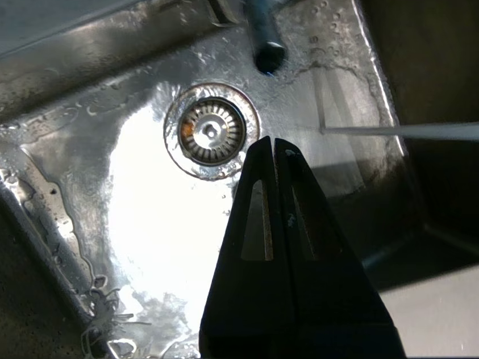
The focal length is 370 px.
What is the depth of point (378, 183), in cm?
50.7
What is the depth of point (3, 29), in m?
0.190
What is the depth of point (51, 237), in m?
0.418
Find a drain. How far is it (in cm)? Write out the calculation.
Pixel: (211, 120)
Edge pixels: (186, 171), (233, 88)
Size in pixels = √((233 − 186)² + (171 − 88)²) = 95 px
Actual size ≈ 11.4 cm
Depth = focal length × actual size / size in pixels = 370 × 11.4 / 95 = 44.4 cm
